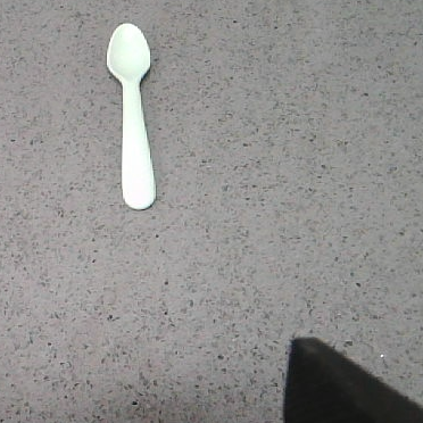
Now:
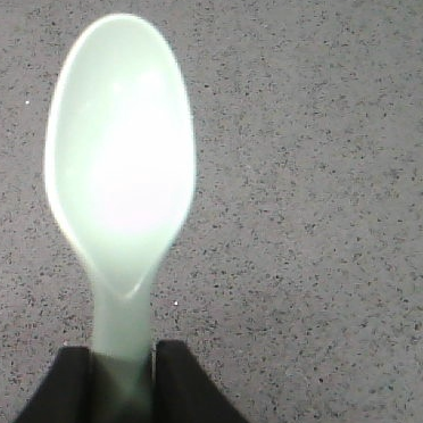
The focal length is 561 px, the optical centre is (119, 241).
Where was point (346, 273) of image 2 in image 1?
[380, 186]
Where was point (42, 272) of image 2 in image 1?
[72, 187]
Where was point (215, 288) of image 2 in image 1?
[246, 200]
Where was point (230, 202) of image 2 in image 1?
[260, 124]
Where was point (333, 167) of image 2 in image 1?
[364, 91]
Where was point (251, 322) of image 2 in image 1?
[284, 231]
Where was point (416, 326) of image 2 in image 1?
out of view
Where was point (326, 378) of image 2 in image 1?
[363, 282]
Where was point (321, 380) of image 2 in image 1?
[357, 284]
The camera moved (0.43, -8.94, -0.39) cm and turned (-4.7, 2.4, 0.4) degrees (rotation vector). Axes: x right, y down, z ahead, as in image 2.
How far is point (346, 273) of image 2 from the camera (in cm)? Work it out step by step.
Match in image 1: (380, 186)
Lens distortion: small
Without the rotation = (380, 186) rotated by (4.7, -2.4, -0.4) degrees = (354, 139)
Parallax in y = 139 - 273 = -134 px
Pixels from centre = 139 - 241 = -102 px
Depth = (focal length * move down - pixels from centre * move ahead) / parallax = (561 * (-8.94) - (-102) * (-0.39)) / (-134) = (-5015.34 - 39.78) / (-134) = -5055.12 / (-134) = 37.7 cm
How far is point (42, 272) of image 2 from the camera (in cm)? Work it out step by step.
Match in image 1: (72, 187)
Lens distortion: small
Without the rotation = (72, 187) rotated by (4.7, -2.4, -0.4) degrees = (47, 140)
Parallax in y = 140 - 272 = -132 px
Pixels from centre = 140 - 241 = -101 px
Depth = (focal length * move down - pixels from centre * move ahead) / parallax = (561 * (-8.94) - (-101) * (-0.39)) / (-132) = (-5015.34 - 39.39) / (-132) = -5054.73 / (-132) = 38.3 cm
